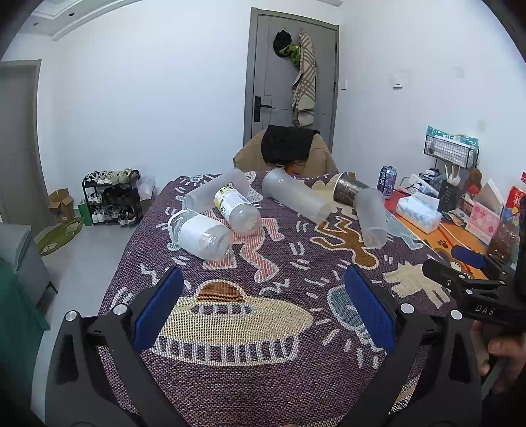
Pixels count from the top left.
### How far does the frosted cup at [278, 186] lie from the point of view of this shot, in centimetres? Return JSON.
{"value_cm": 52.5}

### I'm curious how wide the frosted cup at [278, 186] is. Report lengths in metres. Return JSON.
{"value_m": 0.070}

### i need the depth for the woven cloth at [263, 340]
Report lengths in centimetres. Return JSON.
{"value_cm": 20.7}

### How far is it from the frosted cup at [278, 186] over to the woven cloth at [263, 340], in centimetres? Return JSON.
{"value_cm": 38.8}

